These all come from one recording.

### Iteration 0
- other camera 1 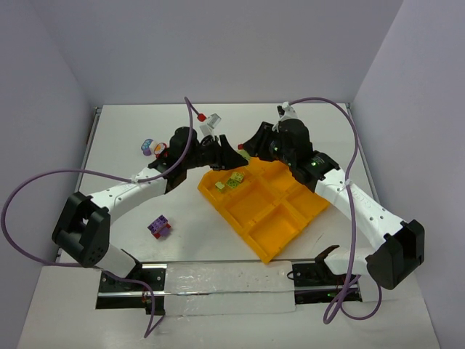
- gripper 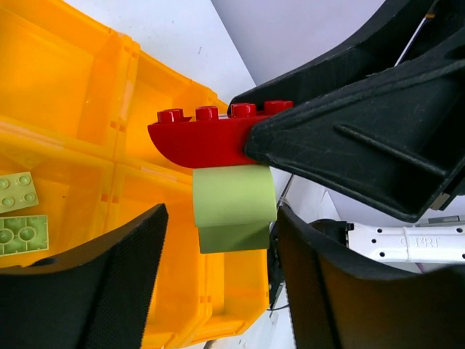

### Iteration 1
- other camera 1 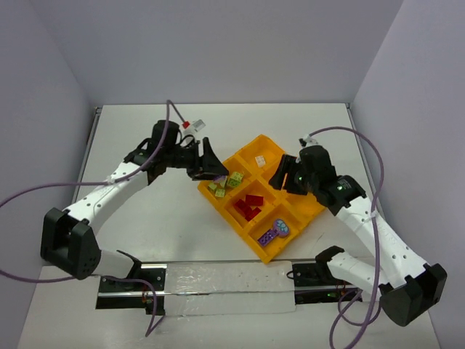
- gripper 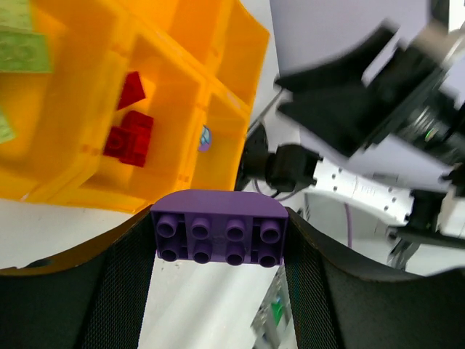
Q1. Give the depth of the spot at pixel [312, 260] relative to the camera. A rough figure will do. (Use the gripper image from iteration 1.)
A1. Around 9 cm.

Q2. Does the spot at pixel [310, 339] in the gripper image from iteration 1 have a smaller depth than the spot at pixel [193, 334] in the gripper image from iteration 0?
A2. Yes.

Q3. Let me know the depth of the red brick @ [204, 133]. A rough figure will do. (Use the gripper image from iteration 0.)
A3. Around 11 cm.

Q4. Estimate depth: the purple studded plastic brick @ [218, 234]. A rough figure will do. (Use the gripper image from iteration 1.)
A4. Around 13 cm.

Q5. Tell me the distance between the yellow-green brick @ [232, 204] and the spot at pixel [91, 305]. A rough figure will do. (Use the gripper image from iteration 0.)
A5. Around 6 cm.

